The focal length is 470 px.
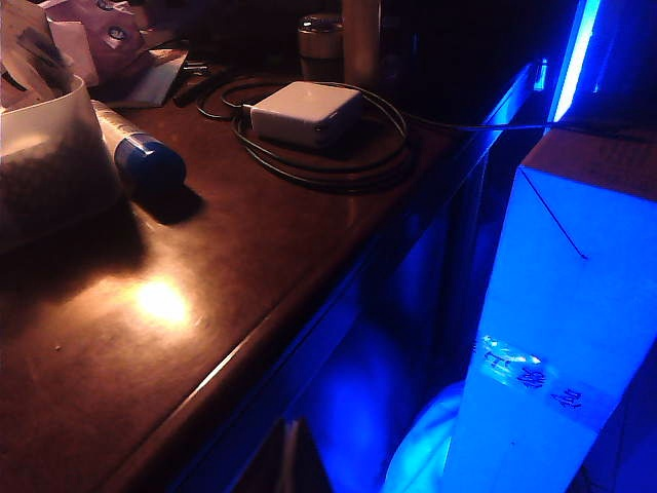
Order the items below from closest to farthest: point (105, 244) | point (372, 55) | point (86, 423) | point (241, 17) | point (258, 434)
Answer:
point (86, 423), point (258, 434), point (105, 244), point (372, 55), point (241, 17)

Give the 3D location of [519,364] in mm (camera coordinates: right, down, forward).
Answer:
(156, 100, 395)

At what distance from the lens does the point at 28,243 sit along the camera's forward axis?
1.033 feet

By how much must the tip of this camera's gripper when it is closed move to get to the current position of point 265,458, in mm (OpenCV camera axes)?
(-3, 1, -12)

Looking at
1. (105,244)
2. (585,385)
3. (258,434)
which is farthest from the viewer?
(585,385)

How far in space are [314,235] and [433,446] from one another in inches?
25.11

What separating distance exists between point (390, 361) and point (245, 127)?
1.495 ft

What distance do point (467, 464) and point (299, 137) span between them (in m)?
0.39

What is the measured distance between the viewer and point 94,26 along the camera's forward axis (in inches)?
20.23

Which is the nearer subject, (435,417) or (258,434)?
(258,434)

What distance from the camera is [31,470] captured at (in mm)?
189

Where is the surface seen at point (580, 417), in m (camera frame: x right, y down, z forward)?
(0.203, 0.142, 0.386)

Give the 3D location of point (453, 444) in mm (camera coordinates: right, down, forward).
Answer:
(130, 218, 514)

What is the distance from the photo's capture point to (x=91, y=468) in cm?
18.9

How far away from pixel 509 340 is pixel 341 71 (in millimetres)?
319

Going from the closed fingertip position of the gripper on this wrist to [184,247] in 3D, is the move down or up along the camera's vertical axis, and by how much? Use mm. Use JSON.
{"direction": "up", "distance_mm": 36}

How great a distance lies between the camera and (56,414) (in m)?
0.21

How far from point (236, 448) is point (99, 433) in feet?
0.21

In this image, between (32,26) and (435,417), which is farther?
(435,417)

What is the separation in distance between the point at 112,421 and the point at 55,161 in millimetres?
198

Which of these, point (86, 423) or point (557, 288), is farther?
point (557, 288)

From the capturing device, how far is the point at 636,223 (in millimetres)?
284

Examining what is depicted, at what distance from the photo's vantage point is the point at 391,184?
359mm

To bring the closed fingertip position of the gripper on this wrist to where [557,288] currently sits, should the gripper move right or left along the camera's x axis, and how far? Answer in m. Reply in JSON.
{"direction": "right", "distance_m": 0.170}

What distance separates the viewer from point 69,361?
0.767ft

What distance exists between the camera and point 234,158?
400 millimetres

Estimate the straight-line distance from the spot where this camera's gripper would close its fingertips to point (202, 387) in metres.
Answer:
0.14
